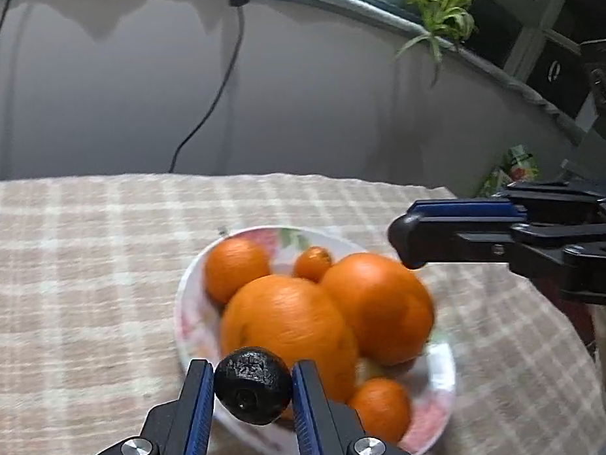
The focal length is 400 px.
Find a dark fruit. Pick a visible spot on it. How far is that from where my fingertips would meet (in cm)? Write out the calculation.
Where the fingertips would meet: at (251, 372), depth ≈ 13.1 cm
Dark fruit: at (253, 387), depth ≈ 12.0 cm
Ahead = object depth − fingertip depth = 12.0 − 13.1 = -1.1 cm
Right of the fingertips ≈ 0.1 cm
Down from the fingertips ≈ 0.2 cm
Total distance = √(ahead² + right² + down²) = √((-1.1)² + 0.1² + 0.2²) = 1.1 cm
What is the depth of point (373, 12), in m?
0.44
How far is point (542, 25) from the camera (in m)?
1.35
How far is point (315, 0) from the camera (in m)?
0.40
